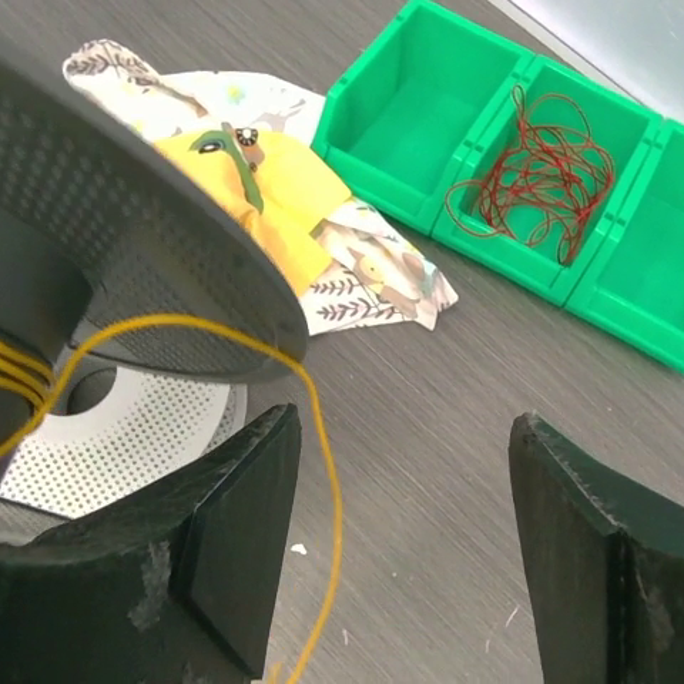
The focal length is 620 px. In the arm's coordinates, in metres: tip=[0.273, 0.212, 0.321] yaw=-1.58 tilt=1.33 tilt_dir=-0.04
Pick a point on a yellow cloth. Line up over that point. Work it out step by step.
Yellow cloth: at (302, 188)
Where the gripper would land: (355, 568)
Offset right in the picture ≈ -0.054 m
Offset up in the picture ≈ 0.282 m
Picture right, in the arm's axes = (cos(yaw), sin(yaw)) = (cos(-1.58), sin(-1.58)) = (-0.009, -1.000)
Picture up, in the arm's axes = (-sin(yaw), cos(yaw)) = (1.000, -0.009)
Move = offset right * picture right + offset up * picture up = -0.054 * (-0.009, -1.000) + 0.282 * (1.000, -0.009) = (0.282, 0.051) m
Target = tip + move = (0.273, 0.212) + (0.282, 0.051) = (0.555, 0.263) m
Length of the move = sqrt(0.282^2 + 0.051^2) = 0.287 m
Lined up before the move (within 0.02 m)? 0.287 >= 0.02, so no
